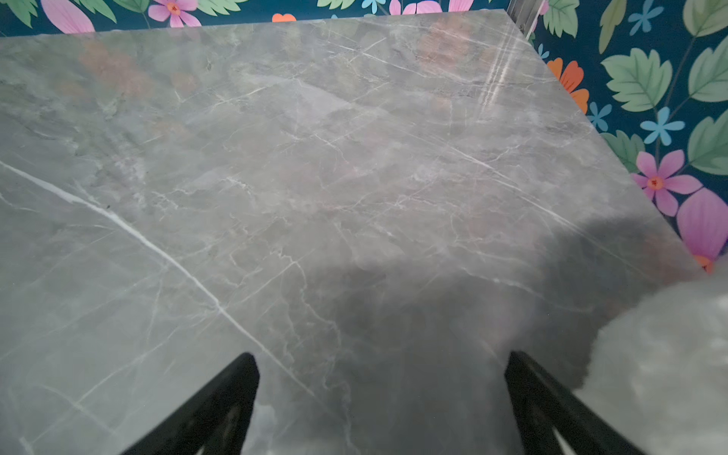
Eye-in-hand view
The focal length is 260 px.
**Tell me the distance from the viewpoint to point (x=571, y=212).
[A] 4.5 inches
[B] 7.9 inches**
[B]

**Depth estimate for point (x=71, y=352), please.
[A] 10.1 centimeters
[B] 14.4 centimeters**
[B]

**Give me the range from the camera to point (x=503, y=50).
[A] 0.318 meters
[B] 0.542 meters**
[A]

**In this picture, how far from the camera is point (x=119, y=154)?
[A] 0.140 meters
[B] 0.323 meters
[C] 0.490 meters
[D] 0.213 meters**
[D]

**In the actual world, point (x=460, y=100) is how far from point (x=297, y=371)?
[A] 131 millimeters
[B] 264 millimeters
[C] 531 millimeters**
[B]

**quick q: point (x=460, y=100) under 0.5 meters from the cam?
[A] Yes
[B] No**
[A]

